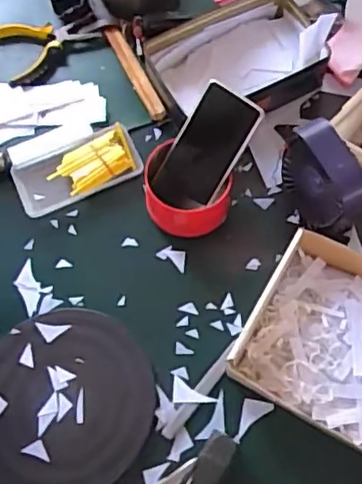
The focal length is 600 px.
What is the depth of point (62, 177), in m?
0.746
